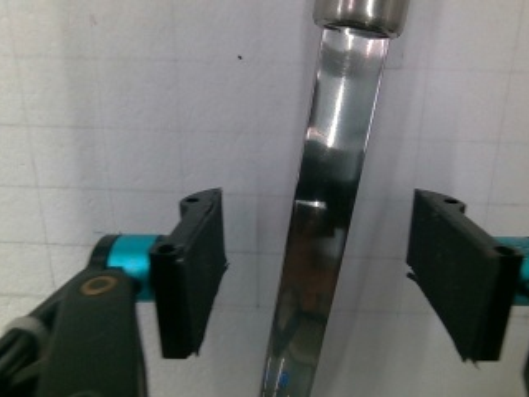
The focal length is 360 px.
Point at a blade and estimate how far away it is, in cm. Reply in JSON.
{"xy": [351, 50], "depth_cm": 8.9}
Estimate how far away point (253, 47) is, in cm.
10.2
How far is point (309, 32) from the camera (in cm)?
10.1
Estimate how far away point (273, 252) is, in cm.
12.0
